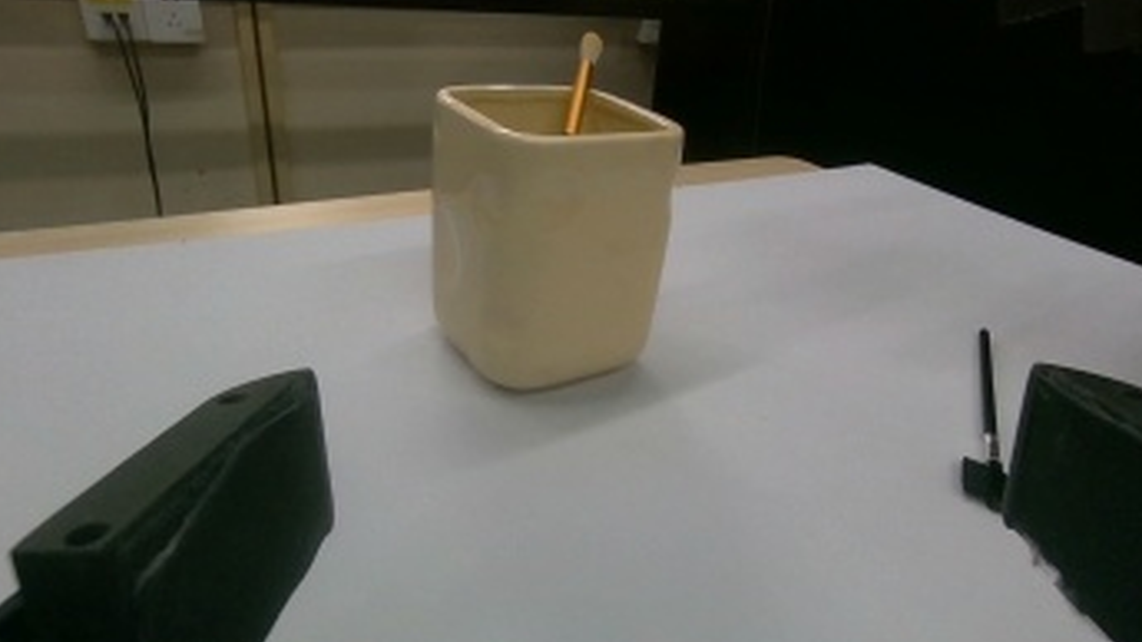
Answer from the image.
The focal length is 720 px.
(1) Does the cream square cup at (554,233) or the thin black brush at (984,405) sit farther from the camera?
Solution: thin black brush
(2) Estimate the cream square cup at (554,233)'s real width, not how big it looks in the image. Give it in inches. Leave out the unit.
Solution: 4
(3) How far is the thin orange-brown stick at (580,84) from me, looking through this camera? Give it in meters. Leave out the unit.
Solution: 0.32
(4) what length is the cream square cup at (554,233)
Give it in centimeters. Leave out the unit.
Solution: 14
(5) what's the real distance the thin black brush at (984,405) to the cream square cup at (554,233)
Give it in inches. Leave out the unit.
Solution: 9
